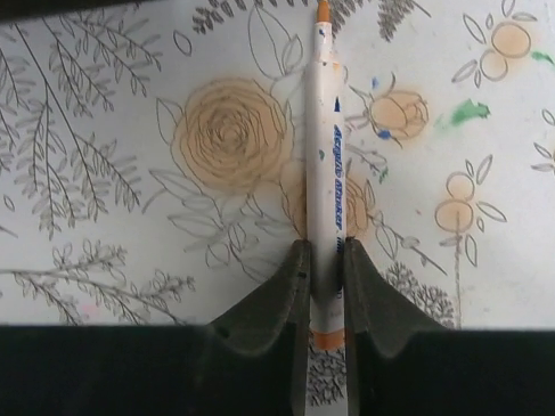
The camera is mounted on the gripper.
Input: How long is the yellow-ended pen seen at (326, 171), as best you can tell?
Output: 11.6 centimetres.
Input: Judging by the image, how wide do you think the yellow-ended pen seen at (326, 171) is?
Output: 1.3 centimetres.
